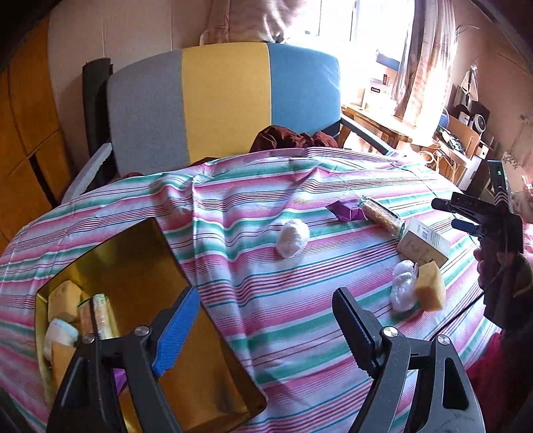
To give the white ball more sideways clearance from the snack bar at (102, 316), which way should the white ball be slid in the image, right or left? right
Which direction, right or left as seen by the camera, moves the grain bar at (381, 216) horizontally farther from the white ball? right
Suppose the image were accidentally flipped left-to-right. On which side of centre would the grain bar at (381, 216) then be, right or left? left
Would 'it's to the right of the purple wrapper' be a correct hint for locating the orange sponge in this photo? yes
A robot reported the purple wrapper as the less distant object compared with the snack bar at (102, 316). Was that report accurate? no
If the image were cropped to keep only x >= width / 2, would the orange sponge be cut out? no
